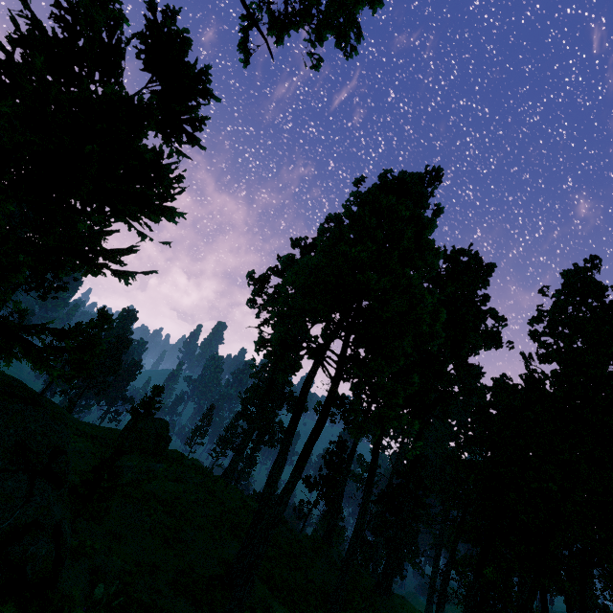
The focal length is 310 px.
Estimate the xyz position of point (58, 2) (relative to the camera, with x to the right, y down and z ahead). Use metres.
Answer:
(-5.65, -6.94, 6.99)

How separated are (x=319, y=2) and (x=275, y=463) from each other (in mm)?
33046

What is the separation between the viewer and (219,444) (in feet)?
260

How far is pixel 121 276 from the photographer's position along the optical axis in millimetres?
9727

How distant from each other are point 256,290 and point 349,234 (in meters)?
19.8

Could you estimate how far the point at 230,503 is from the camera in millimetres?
23625

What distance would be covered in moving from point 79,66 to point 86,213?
404 cm

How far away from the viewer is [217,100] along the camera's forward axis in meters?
10.4

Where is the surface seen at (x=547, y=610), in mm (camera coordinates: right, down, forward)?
(17242, 21766, 21938)

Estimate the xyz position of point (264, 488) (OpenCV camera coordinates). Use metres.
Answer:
(-2.26, 9.91, 16.64)

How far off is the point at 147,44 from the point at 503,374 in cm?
5755

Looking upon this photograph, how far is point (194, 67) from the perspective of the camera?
9.84 m

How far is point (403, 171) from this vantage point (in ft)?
87.5

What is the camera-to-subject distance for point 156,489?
1948cm

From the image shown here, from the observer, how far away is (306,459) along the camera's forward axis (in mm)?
13836

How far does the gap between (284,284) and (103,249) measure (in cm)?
717

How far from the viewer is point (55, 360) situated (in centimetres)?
782
